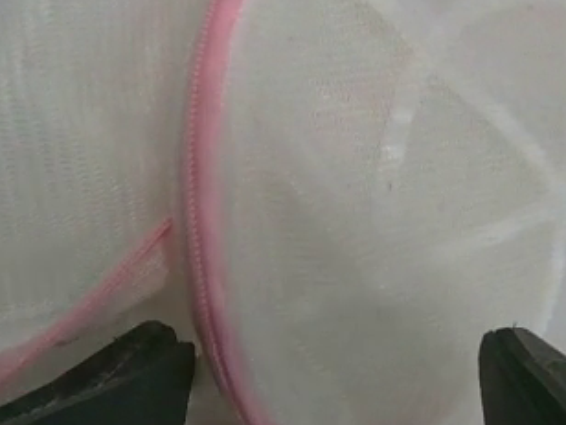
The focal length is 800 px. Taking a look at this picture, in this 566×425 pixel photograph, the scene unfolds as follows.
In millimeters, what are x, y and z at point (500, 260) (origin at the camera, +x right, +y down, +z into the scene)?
(44, 10, 156)

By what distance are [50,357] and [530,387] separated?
75 millimetres

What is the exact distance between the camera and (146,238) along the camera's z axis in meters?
0.136

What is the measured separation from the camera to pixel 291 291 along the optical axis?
140 mm

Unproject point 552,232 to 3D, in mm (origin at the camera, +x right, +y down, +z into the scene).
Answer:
(56, 4, 162)

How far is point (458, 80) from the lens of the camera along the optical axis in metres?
0.153

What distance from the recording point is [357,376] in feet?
0.491

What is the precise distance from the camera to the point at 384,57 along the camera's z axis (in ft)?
0.481

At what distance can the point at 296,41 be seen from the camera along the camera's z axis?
0.457ft

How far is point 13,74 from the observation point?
0.422 feet

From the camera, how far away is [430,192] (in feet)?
0.486

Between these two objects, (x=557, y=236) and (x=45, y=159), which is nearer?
(x=45, y=159)

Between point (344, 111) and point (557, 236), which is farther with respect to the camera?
point (557, 236)

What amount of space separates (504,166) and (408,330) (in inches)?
1.48

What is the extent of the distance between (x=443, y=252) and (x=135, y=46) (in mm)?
67

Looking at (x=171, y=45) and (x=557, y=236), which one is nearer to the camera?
(x=171, y=45)

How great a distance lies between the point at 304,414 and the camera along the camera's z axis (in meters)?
0.148

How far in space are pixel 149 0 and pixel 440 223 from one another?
0.065m

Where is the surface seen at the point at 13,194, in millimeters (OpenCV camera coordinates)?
(-42, -3, 129)

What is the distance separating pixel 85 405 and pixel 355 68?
0.249 ft

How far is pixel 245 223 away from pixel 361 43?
40mm
